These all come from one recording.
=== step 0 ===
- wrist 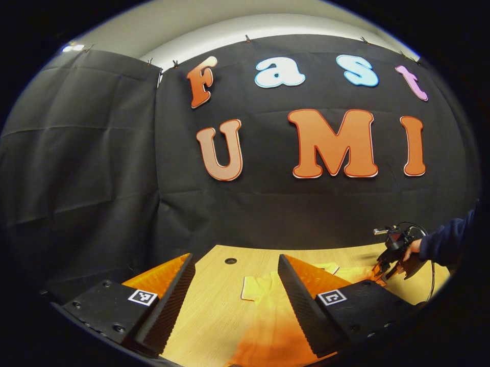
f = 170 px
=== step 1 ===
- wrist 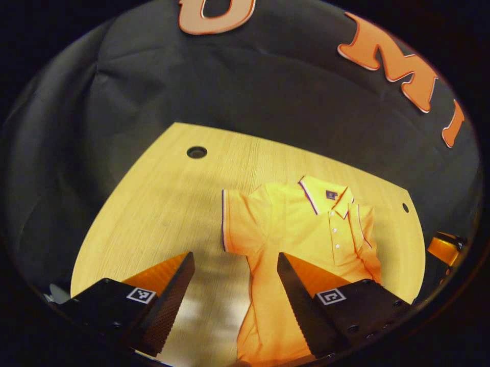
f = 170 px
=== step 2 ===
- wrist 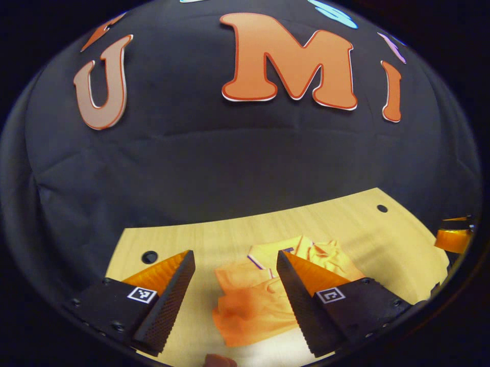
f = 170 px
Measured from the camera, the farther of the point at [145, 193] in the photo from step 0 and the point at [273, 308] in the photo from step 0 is the point at [145, 193] in the photo from step 0.
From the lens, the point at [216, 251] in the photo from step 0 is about 31.5 inches away.
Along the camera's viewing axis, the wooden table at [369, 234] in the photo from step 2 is 15.9 inches out.
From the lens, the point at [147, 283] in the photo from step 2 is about 2.9 inches away.
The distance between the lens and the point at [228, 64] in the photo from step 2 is 9.9 inches.
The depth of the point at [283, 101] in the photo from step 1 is 15.8 inches.
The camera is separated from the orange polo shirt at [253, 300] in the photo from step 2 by 10.0 inches.
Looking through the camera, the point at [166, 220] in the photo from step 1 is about 11.5 inches away.
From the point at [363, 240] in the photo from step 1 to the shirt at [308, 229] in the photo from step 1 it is 6.9 inches.
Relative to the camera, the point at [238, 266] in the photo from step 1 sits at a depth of 10.1 inches.
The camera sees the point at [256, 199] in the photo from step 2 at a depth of 20.0 inches.
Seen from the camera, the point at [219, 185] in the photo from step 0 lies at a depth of 31.1 inches.
